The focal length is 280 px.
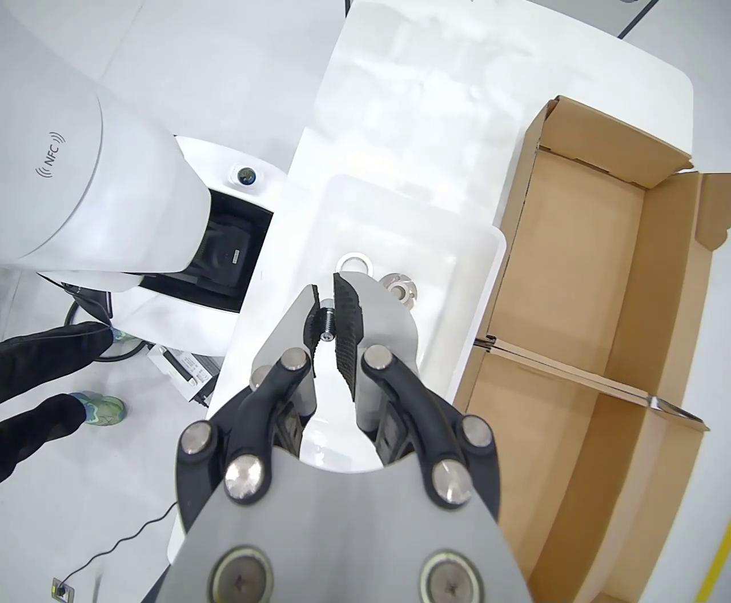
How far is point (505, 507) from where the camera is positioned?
0.346m

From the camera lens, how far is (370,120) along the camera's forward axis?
0.386 meters

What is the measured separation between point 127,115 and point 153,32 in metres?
1.486

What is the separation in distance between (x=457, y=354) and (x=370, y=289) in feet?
0.690

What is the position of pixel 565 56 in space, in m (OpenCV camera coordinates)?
(0.337, -0.367, 0.382)

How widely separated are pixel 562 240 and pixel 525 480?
330mm

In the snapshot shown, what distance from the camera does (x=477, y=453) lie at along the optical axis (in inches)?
2.59

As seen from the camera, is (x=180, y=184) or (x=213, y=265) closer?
(x=180, y=184)

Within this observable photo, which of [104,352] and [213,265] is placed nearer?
[213,265]

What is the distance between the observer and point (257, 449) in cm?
6.2

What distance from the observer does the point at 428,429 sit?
67mm

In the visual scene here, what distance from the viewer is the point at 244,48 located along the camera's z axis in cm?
111.3

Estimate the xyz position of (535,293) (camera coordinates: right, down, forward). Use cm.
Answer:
(25.2, 0.1, 36.1)

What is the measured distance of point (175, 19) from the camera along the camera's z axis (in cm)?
115.8

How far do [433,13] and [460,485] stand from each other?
59.4cm

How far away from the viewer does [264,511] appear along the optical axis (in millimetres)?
53

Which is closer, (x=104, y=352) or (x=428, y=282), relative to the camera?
(x=428, y=282)

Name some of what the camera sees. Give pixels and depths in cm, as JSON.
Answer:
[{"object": "small threaded bolt", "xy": [326, 326], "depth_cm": 12.4}]
